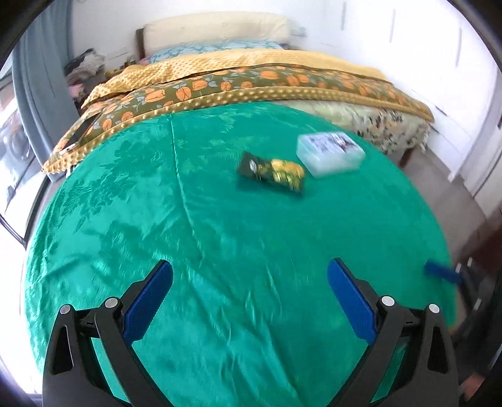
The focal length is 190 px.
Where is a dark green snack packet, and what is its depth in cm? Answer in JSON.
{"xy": [288, 174], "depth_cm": 21.8}
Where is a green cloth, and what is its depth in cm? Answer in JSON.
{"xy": [250, 325], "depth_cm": 13.1}
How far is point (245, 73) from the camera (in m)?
0.40
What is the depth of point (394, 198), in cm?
22.6
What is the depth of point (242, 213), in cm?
20.1
